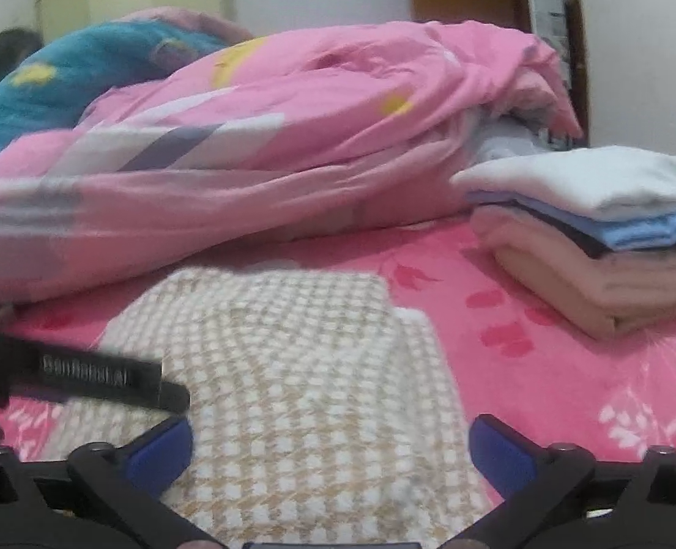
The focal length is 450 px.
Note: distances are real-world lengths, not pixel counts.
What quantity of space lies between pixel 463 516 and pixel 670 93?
1.510 meters

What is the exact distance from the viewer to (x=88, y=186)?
45.3 centimetres

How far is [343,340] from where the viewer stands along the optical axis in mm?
266

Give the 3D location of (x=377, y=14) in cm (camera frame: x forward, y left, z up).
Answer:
(216.4, -21.1, 138.7)

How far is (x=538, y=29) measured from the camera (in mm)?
2172

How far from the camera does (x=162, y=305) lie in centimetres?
32.4

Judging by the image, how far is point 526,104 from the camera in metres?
0.753

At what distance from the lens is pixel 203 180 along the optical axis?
49.6 cm

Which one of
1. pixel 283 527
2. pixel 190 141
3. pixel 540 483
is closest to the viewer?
pixel 540 483

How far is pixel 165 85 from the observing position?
583 mm

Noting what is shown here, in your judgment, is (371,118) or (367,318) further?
(371,118)

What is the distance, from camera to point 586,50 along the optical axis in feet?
4.872

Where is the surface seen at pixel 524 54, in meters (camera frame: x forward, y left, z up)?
(0.733, -0.340, 0.413)

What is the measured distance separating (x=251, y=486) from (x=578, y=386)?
23.2cm

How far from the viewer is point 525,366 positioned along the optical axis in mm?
316

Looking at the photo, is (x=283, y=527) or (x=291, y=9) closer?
(x=283, y=527)

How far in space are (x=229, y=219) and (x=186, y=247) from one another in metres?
0.076

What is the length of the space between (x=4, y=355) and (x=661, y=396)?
363mm

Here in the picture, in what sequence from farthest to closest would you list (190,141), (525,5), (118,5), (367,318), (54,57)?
(525,5)
(118,5)
(54,57)
(190,141)
(367,318)

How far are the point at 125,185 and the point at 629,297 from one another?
19.94 inches

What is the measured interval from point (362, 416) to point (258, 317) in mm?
108

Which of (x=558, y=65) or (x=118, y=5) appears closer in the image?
(x=558, y=65)

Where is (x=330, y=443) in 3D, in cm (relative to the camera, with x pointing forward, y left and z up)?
(18.6, 0.3, -7.1)
